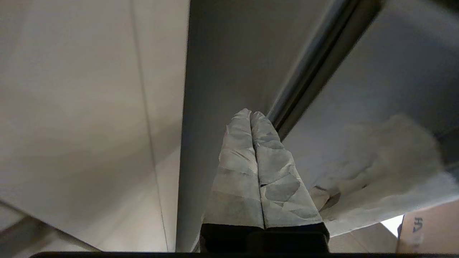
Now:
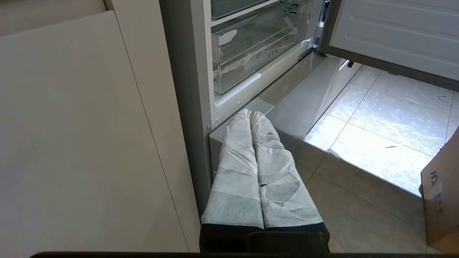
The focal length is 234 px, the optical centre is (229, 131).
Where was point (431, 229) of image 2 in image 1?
out of view
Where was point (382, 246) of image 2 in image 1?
out of view
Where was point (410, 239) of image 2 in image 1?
out of view
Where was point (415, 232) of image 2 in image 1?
out of view
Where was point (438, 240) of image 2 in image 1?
out of view
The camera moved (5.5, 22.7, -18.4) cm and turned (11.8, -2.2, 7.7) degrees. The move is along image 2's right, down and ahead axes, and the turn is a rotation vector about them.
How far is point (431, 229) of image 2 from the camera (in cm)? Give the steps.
Match in image 1: out of view, so can't triangulate
Depth by eye: about 103.9 cm
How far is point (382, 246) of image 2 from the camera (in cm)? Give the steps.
Match in image 1: out of view, so can't triangulate
Depth by eye: about 104.1 cm
